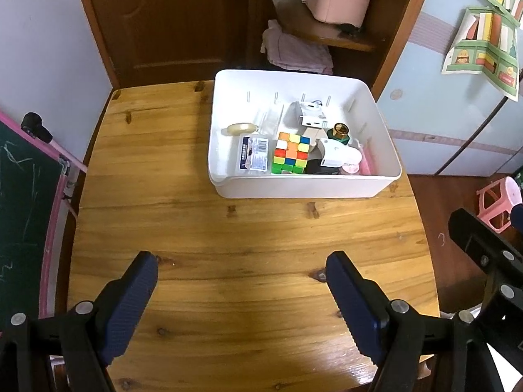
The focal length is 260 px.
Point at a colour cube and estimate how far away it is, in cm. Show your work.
Location: (292, 148)
Endpoints: (274, 152), (307, 158)
Size in the image = √((307 - 274)² + (158 - 152)²) = 34 px
Actual size ≈ 5.4 cm
Depth = focal length · actual size / size in the image = 260 · 5.4 / 34 = 41.3 cm
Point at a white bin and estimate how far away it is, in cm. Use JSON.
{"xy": [244, 93], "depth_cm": 50.8}
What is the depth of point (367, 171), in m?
0.43
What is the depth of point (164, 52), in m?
1.25
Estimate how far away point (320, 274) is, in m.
0.37
